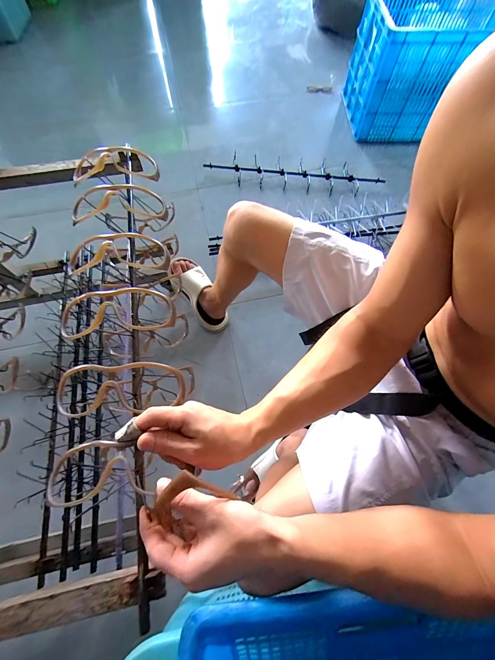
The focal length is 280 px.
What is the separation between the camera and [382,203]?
1.082 meters

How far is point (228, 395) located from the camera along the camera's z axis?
0.801m

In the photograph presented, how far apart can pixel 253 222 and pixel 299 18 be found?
2.509m

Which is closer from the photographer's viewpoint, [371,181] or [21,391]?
[21,391]

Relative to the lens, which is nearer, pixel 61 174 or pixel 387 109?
pixel 61 174

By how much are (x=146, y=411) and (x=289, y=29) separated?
2710mm

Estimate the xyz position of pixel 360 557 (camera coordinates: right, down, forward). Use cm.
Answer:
(10.1, 20.4, 25.2)

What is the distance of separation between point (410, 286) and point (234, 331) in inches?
24.73

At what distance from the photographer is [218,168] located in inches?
45.10

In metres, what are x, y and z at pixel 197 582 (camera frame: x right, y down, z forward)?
(-0.040, 0.204, 0.228)

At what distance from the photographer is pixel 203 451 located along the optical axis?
28.0cm

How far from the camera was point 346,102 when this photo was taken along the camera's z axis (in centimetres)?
138.0

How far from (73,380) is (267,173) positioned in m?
1.008

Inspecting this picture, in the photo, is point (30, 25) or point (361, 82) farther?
point (30, 25)

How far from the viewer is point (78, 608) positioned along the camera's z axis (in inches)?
11.57

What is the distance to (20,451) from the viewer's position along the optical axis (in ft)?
1.691

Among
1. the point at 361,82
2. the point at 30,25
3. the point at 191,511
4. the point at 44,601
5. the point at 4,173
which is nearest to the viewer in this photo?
the point at 191,511

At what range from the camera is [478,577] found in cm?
24.3

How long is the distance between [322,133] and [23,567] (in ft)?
6.119

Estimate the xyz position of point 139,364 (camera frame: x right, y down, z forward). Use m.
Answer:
(-0.118, 0.038, 0.309)

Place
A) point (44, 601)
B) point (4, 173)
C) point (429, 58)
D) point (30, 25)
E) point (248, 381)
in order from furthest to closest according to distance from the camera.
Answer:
point (30, 25) > point (429, 58) > point (248, 381) > point (4, 173) > point (44, 601)

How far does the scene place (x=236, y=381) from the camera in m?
0.824

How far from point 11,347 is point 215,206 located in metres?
0.827
